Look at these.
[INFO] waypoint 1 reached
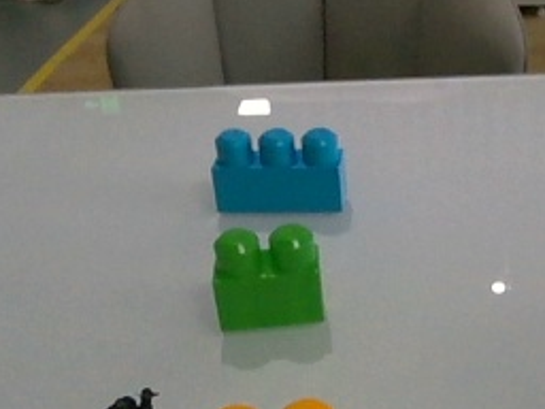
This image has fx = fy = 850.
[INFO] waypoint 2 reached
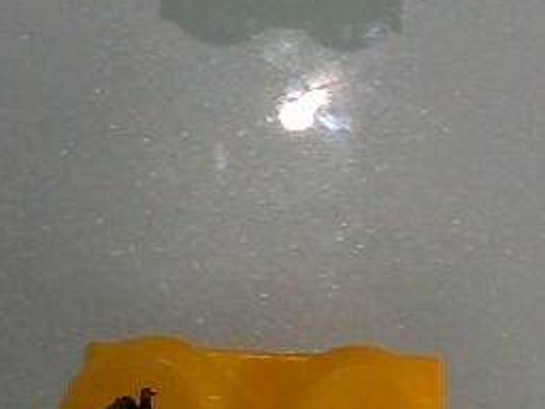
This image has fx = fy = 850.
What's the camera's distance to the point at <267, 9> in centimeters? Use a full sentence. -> In camera coordinates, the point at <267, 9> has a depth of 23.0 cm.
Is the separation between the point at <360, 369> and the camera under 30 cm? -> Yes.
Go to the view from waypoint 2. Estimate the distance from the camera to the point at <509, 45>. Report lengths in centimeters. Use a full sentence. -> The point at <509, 45> is at a depth of 22.3 cm.
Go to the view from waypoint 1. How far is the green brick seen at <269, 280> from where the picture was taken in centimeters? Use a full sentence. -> The camera's distance to the green brick seen at <269, 280> comes out to 50.9 cm.
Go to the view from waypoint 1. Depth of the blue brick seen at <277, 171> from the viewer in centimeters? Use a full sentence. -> The distance from the camera to the blue brick seen at <277, 171> is 62.9 cm.
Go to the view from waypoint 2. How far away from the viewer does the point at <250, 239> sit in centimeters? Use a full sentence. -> The camera sees the point at <250, 239> at a depth of 20.5 cm.
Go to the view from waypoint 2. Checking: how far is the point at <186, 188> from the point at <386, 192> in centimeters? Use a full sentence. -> The distance separating the point at <186, 188> and the point at <386, 192> is roughly 4.8 cm.
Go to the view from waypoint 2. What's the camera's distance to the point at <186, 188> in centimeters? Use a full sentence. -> The point at <186, 188> lies at roughly 21.1 cm from the camera.
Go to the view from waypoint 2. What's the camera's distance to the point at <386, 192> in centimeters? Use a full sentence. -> The distance from the camera to the point at <386, 192> is 20.8 cm.
